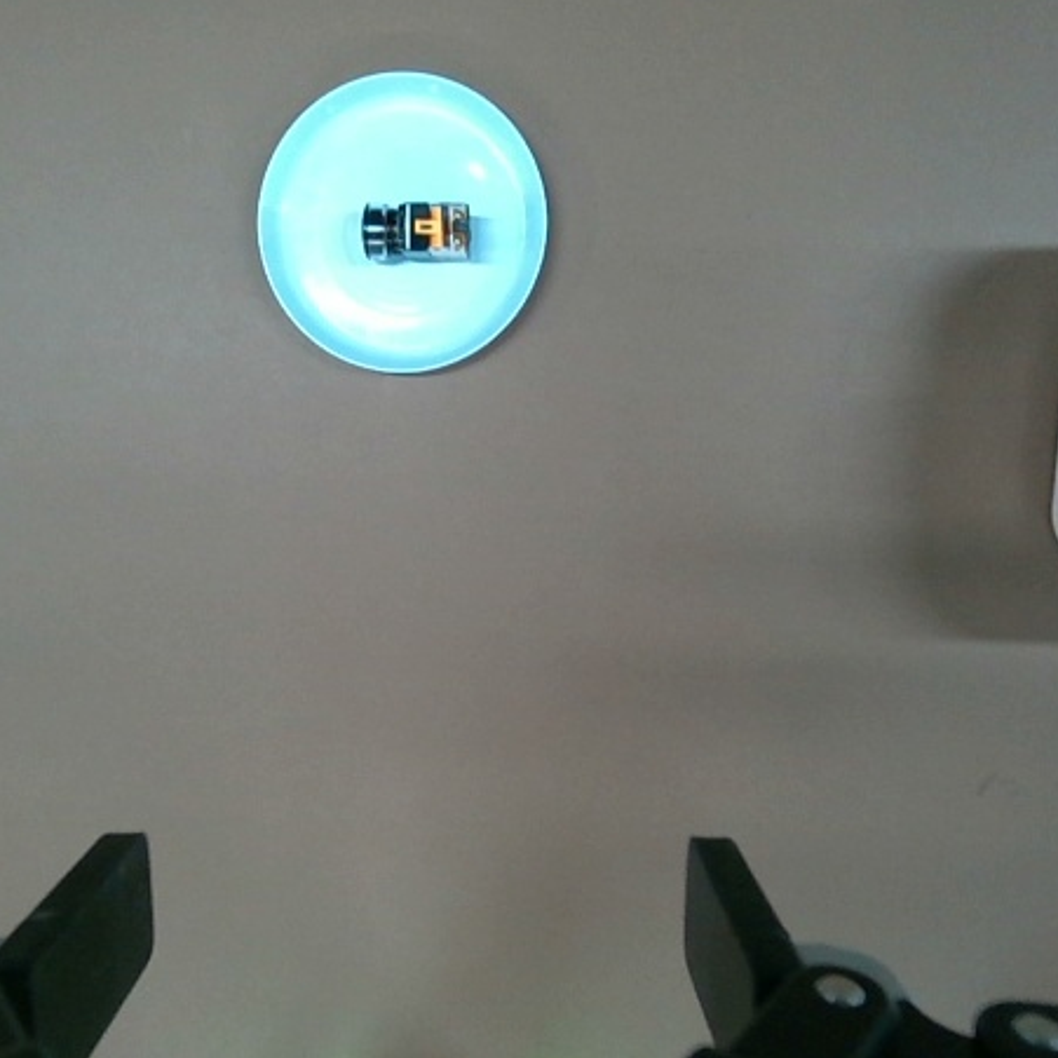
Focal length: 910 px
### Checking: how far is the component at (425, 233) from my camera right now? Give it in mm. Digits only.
560

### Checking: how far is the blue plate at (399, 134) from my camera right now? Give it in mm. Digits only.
581

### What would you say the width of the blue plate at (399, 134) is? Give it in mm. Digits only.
186

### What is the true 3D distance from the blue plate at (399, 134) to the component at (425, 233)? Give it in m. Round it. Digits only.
0.08

